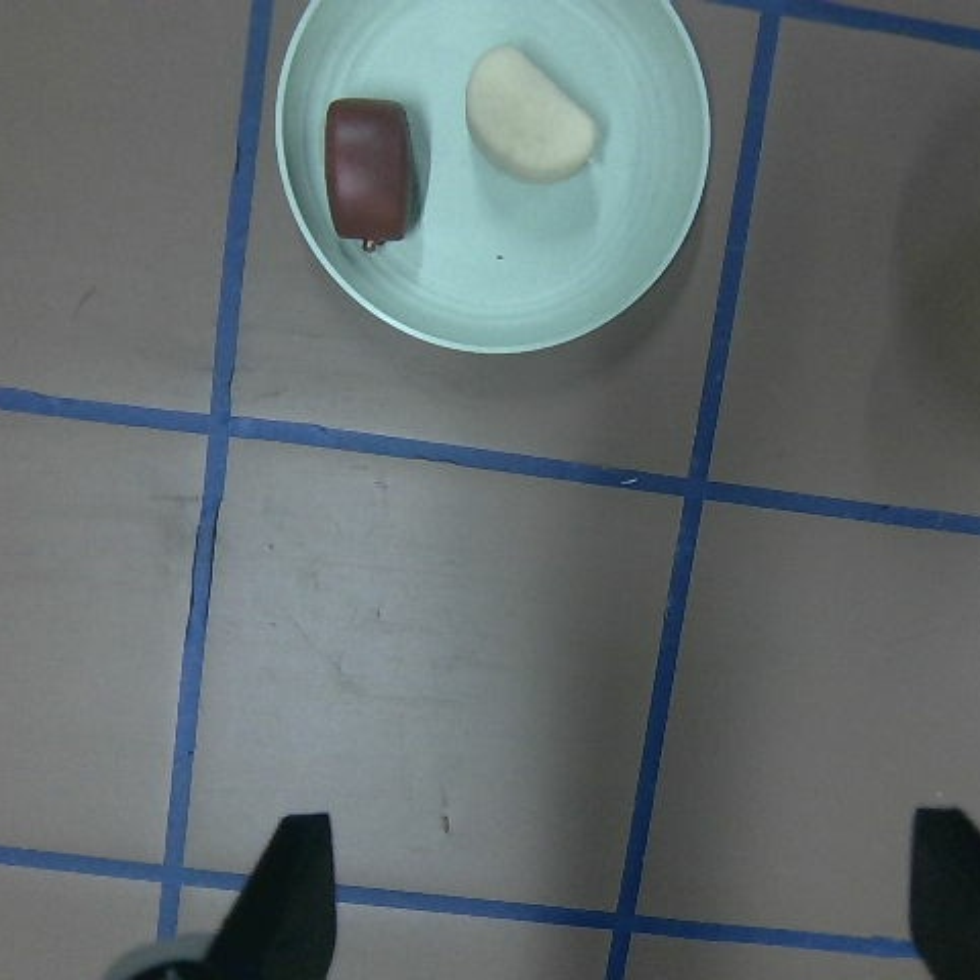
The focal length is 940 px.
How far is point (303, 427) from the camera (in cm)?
47.1
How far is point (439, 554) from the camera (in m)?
0.482
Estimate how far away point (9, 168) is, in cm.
44.9
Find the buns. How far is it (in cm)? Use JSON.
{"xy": [531, 115], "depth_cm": 43.7}
